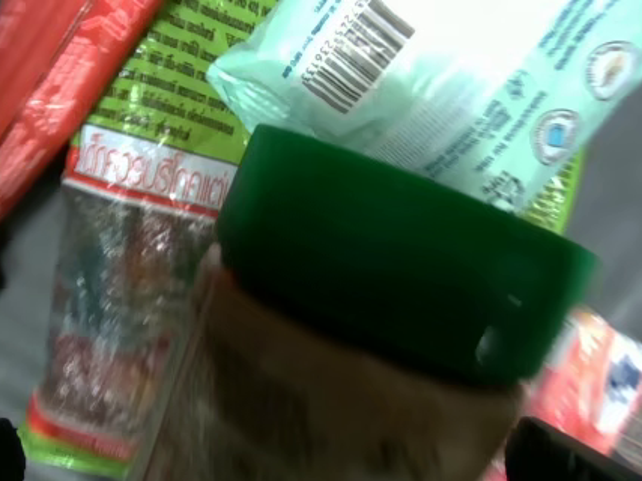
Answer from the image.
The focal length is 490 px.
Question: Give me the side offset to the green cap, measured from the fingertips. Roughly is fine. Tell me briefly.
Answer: Roughly 2 cm to the right.

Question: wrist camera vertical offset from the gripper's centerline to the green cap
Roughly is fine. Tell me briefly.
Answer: Move 4 cm up.

